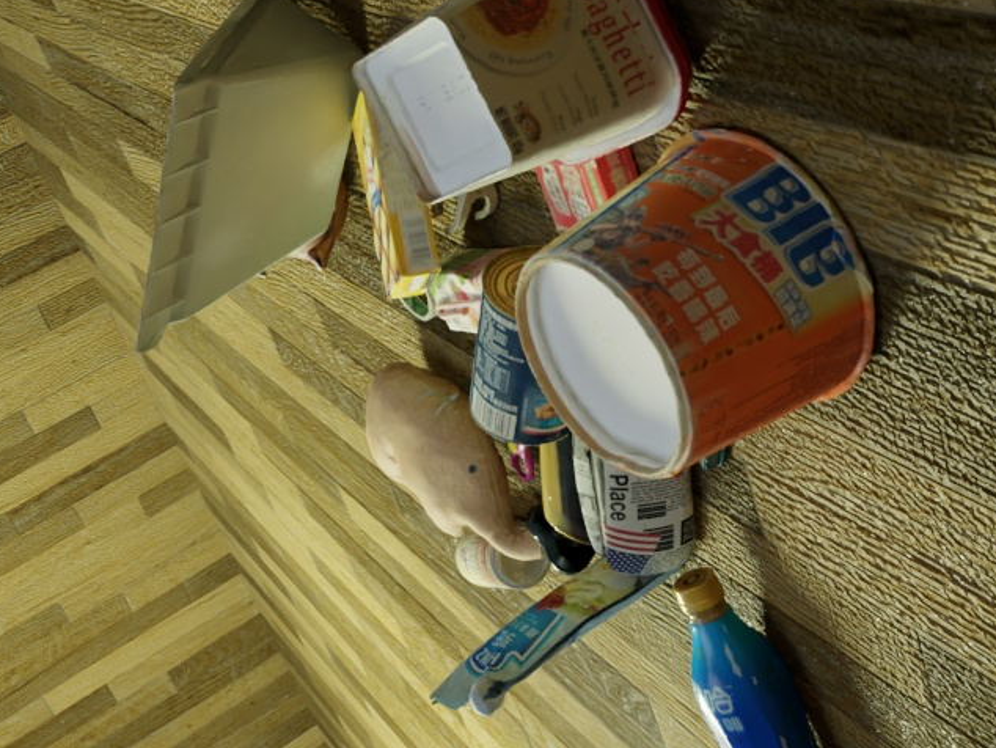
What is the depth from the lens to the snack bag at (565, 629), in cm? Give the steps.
Edge pixels: (432, 700), (675, 572)
True size across the line of sight ≈ 19.4 cm
Size in the image = √((675 − 432)² + (700 − 572)²) = 275 px
Focal length ≈ 1440 px
Depth = focal length × true size / size in the image = 1440 × 19.4 / 275 = 101.6 cm
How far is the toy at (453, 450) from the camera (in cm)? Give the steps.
Edge pixels: (401, 363), (519, 561)
True size across the line of sight ≈ 19.7 cm
Size in the image = √((519 − 401)² + (561 − 363)²) = 230 px
Depth = focal length × true size / size in the image = 1440 × 19.7 / 230 = 123.3 cm
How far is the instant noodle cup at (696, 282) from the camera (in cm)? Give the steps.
Edge pixels: (549, 397), (843, 216)
True size across the line of sight ≈ 16.6 cm
Size in the image = √((843 − 549)² + (397 − 216)²) = 345 px
Depth = focal length × true size / size in the image = 1440 × 16.6 / 345 = 69.3 cm
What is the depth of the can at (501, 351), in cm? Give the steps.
Edge pixels: (497, 252), (529, 445)
True size across the line of sight ≈ 12.6 cm
Size in the image = √((529 − 497)² + (445 − 252)²) = 196 px
Depth = focal length × true size / size in the image = 1440 × 12.6 / 196 = 92.6 cm
